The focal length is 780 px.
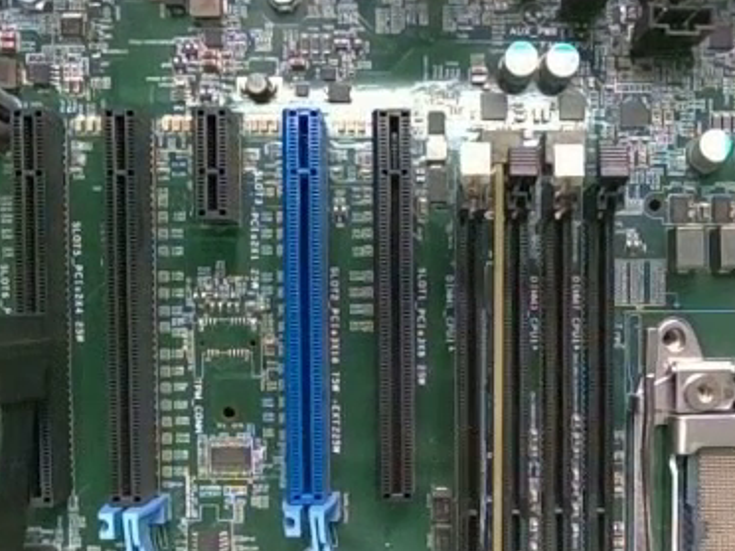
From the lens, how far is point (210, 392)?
18.9 centimetres

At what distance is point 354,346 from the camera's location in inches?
7.38

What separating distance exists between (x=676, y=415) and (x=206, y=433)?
113 millimetres

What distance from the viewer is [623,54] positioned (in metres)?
0.19

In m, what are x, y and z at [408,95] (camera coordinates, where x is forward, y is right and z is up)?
(0.190, 0.010, 0.043)

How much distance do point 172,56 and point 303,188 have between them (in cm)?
4.6

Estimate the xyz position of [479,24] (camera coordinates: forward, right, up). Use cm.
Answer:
(19.0, 2.7, 6.0)

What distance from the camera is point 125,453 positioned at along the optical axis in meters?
0.18

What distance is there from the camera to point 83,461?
0.19m

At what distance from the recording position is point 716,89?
186 mm

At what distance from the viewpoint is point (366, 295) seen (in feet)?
0.62

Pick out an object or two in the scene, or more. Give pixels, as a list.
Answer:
- ram [500, 409]

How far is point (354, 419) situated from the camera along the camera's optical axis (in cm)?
18.6

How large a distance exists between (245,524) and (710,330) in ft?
0.40

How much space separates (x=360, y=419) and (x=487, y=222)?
5.6cm
